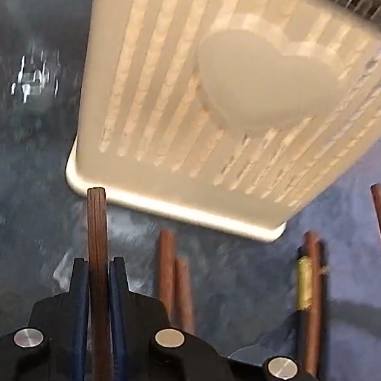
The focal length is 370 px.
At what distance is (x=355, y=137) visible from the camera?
150 mm

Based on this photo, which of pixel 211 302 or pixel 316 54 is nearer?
pixel 316 54

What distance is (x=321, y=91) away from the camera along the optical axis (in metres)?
0.130

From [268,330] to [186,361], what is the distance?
128mm

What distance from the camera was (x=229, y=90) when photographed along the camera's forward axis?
0.133 m

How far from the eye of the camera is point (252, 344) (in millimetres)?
180

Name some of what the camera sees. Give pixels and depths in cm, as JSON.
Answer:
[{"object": "brown wooden chopstick", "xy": [97, 226], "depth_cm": 13.4}, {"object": "cream utensil holder", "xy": [245, 84], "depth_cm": 12.9}]

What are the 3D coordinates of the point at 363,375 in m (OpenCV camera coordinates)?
(0.118, 0.115, 0.193)

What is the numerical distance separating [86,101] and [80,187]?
60 millimetres

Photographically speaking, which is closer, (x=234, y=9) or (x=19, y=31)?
(x=234, y=9)

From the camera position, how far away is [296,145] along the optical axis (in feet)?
0.510

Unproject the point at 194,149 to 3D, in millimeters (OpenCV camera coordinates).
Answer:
(2, -18, 162)

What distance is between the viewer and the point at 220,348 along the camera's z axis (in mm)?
172

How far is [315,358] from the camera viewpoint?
0.180 metres

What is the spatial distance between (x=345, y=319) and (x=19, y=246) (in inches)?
7.86

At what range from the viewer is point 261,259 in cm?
21.2

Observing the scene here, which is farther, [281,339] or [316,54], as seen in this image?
[281,339]

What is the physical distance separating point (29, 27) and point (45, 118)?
0.112 m
